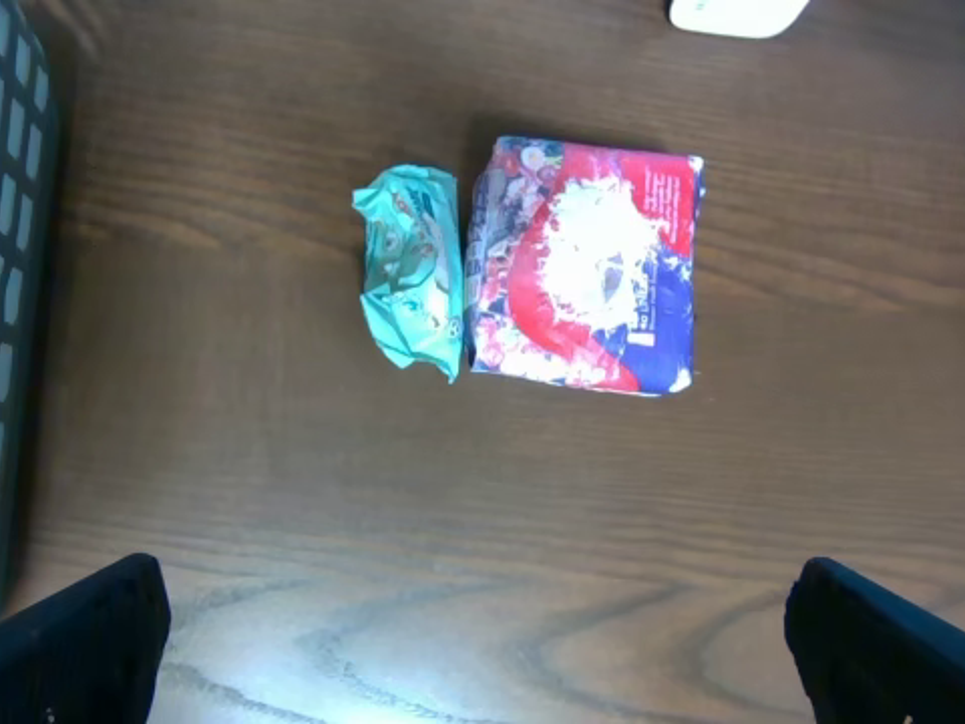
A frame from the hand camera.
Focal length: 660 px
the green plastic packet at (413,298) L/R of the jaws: left
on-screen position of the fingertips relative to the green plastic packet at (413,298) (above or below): below
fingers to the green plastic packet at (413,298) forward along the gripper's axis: 255 millimeters
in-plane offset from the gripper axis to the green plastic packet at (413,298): 32 millimeters left; 50 millimeters down
